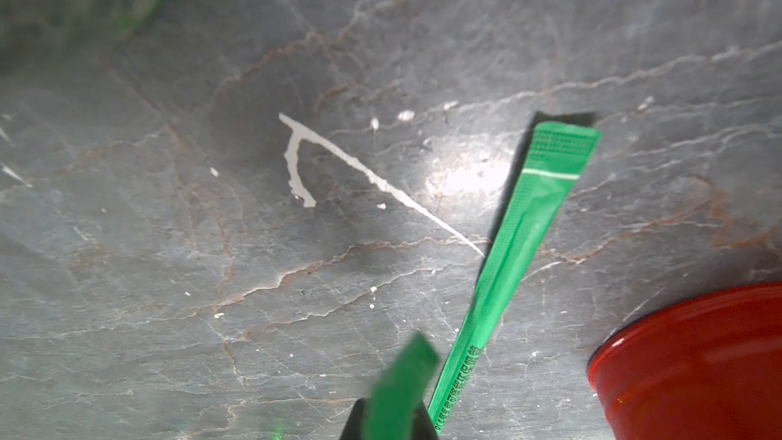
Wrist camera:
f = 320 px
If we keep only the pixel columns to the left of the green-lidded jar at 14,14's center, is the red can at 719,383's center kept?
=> no
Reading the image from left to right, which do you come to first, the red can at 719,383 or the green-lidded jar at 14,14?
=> the green-lidded jar
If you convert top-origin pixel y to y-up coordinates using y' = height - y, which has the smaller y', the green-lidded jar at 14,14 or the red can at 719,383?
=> the red can
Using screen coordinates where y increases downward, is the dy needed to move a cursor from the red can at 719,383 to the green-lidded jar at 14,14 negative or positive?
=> negative
